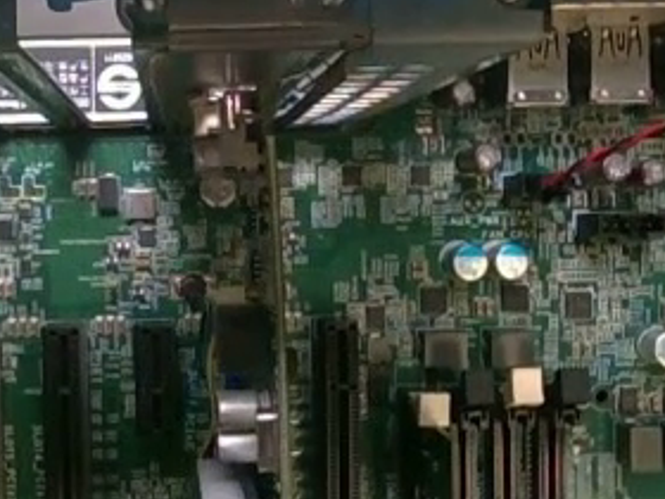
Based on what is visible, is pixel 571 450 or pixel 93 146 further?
pixel 571 450

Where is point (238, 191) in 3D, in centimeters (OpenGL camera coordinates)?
(-2.2, 1.3, -21.5)

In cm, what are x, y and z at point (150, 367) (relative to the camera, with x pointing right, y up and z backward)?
(-4.1, -2.7, -20.8)

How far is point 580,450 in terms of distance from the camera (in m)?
0.231

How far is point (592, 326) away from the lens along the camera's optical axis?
23.0 cm

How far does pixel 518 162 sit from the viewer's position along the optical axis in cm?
22.5

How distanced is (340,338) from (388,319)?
0.60 inches

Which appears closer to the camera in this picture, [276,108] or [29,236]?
[276,108]

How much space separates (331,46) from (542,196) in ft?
0.363

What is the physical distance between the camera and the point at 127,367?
0.695ft

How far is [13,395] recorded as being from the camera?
0.679 ft

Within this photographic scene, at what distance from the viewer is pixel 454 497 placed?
8.66 inches

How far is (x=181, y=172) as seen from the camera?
213 mm

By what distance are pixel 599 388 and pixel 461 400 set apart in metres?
0.040

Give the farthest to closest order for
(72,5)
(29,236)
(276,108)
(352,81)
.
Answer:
(29,236)
(276,108)
(352,81)
(72,5)

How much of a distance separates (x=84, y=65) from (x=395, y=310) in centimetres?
9.1

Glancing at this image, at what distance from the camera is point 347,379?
21.0cm

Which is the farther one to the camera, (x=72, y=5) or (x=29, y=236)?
(x=29, y=236)

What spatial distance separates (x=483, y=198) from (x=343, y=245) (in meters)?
0.034

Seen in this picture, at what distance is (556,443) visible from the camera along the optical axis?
225mm

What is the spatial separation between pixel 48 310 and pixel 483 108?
109mm

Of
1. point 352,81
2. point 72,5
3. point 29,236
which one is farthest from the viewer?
point 29,236

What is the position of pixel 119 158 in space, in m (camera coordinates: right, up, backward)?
(-0.049, 0.021, -0.210)
